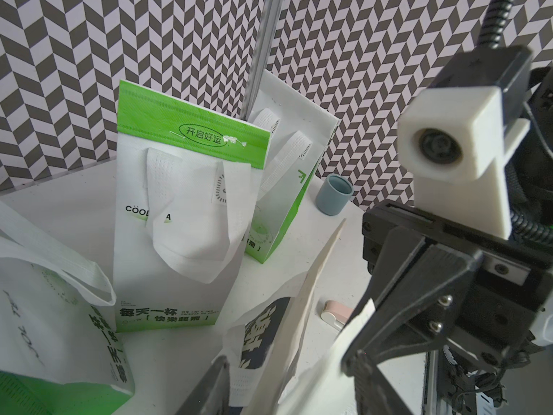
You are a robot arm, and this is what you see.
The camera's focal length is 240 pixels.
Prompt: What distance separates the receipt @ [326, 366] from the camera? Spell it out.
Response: Eleven centimetres

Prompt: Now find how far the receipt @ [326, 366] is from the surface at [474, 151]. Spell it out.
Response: Eleven centimetres

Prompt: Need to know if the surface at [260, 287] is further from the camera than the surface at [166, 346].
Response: Yes

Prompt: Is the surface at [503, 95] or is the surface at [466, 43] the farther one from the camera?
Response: The surface at [466, 43]

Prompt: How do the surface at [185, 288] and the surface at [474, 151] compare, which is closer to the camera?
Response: The surface at [474, 151]

